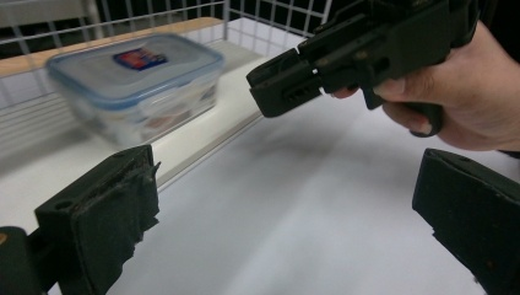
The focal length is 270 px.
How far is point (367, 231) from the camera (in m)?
0.203
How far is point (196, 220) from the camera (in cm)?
19.0
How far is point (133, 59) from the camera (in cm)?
22.0
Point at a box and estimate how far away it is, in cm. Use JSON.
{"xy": [136, 84], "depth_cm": 19.5}
